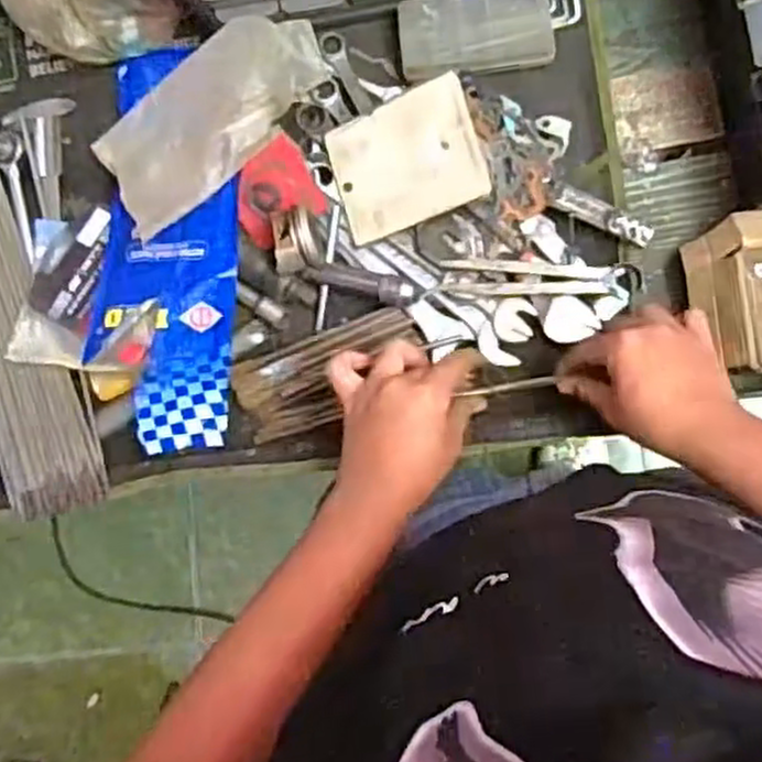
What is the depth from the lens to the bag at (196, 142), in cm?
70.1
